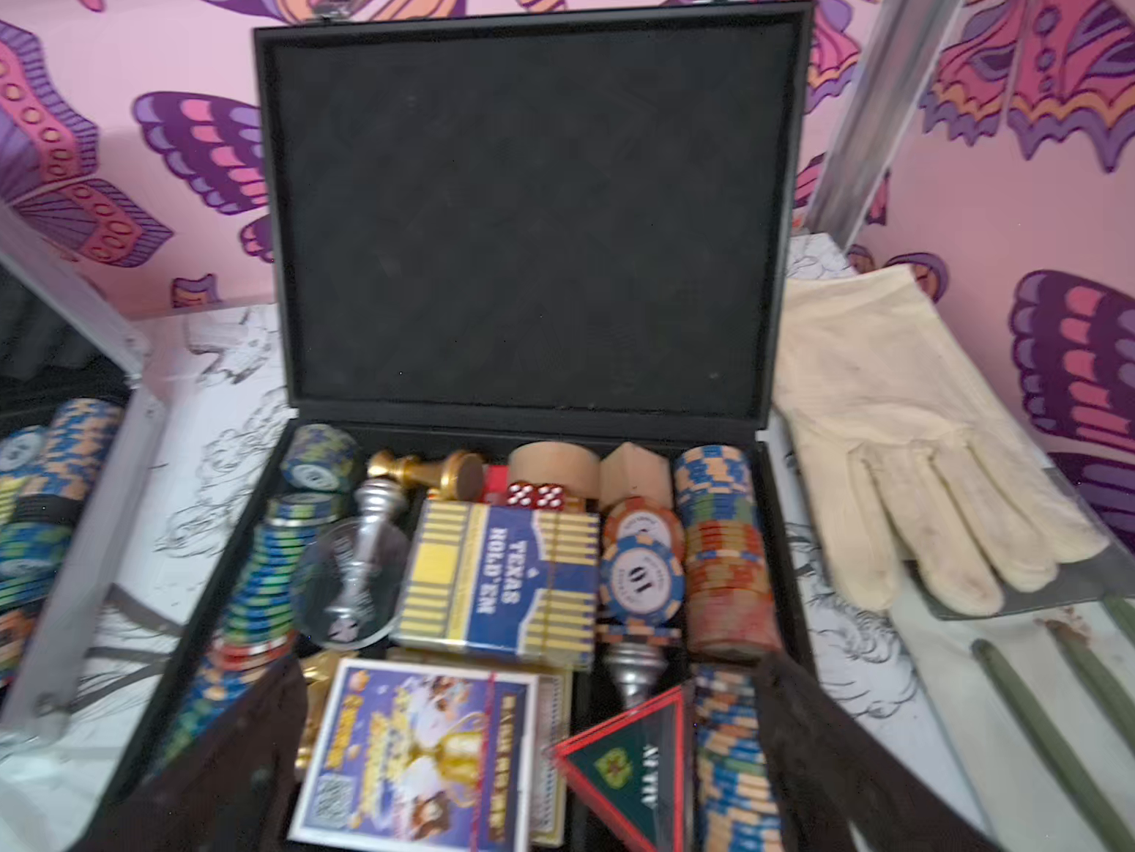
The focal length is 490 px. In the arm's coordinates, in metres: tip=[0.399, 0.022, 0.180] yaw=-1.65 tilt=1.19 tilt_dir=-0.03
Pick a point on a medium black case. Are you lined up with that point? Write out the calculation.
Medium black case: at (521, 226)
Going straight down, the gripper lands at: (563, 781)
Offset right in the image ≈ -0.012 m
Offset up in the image ≈ 0.234 m
Image right, in the arm's axes = (cos(yaw), sin(yaw)) = (cos(-1.65), sin(-1.65)) = (-0.079, -0.997)
Image up, in the arm's axes = (-sin(yaw), cos(yaw)) = (0.997, -0.079)
Move = offset right × image right + offset up × image up = -0.012 × (-0.079, -0.997) + 0.234 × (0.997, -0.079) = (0.234, -0.007) m
Target = tip + move = (0.399, 0.022) + (0.234, -0.007) = (0.633, 0.015) m
Length of the move = √(0.234² + (-0.007)²) = 0.234 m
Lined up (within 0.02 m)? 0.234 ≥ 0.02, so no
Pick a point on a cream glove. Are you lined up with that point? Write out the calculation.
Cream glove: at (901, 446)
Going straight down, the gripper lands at: (563, 781)
Offset right in the image ≈ 0.201 m
Offset up in the image ≈ 0.149 m
Image right, in the arm's axes = (cos(yaw), sin(yaw)) = (cos(-1.65), sin(-1.65)) = (-0.079, -0.997)
Image up, in the arm's axes = (-sin(yaw), cos(yaw)) = (0.997, -0.079)
Move = offset right × image right + offset up × image up = 0.201 × (-0.079, -0.997) + 0.149 × (0.997, -0.079) = (0.133, -0.212) m
Target = tip + move = (0.399, 0.022) + (0.133, -0.212) = (0.532, -0.190) m
Length of the move = √(0.133² + (-0.212)²) = 0.250 m
Lined up (within 0.02 m)? 0.250 ≥ 0.02, so no
